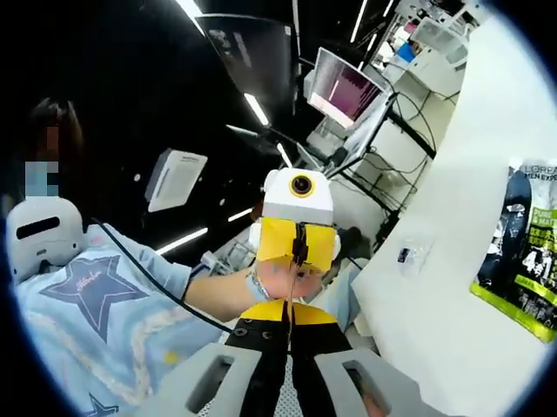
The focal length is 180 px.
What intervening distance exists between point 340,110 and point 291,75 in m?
0.233

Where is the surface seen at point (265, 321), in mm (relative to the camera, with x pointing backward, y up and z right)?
(-78, -50, -12)

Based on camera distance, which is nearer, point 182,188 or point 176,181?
point 176,181

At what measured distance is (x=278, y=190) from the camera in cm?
20.2

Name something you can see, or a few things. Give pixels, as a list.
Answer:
- small clear packet [409, 254]
- light blue shirt [96, 313]
- sachet [520, 252]

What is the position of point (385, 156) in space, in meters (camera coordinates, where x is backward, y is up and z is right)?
(-1.547, 0.587, 0.928)

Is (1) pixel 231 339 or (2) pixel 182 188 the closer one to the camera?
(1) pixel 231 339

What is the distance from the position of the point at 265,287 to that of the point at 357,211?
1.513 m

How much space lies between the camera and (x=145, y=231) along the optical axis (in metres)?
2.440

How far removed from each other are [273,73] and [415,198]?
609mm

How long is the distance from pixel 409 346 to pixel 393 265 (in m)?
0.136

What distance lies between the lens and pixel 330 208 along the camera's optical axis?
200 millimetres

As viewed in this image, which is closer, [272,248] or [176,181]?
[272,248]

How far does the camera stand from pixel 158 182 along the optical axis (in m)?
1.841

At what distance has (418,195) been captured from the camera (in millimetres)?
276

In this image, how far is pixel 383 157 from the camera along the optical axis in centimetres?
155.4

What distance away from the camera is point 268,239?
0.343 ft

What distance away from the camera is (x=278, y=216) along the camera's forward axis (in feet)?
0.655
